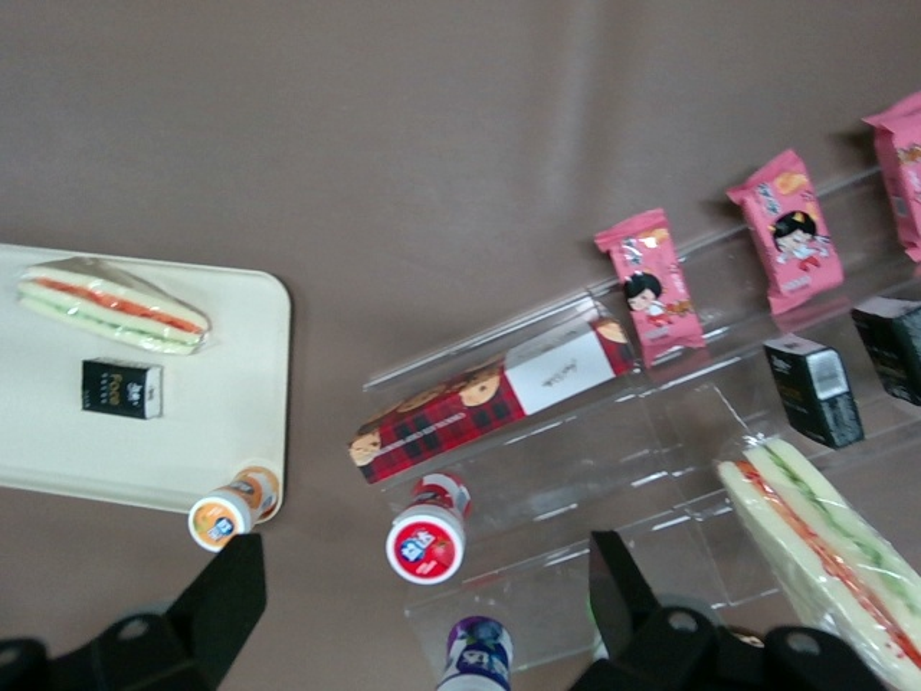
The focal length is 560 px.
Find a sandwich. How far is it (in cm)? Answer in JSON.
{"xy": [88, 294], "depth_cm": 53.5}
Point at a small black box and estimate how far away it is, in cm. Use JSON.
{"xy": [810, 377], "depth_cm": 37.1}
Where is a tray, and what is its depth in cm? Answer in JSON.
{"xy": [225, 392], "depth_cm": 57.4}
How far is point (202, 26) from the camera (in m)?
0.523
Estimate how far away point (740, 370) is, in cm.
50.0
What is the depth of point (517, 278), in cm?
52.6
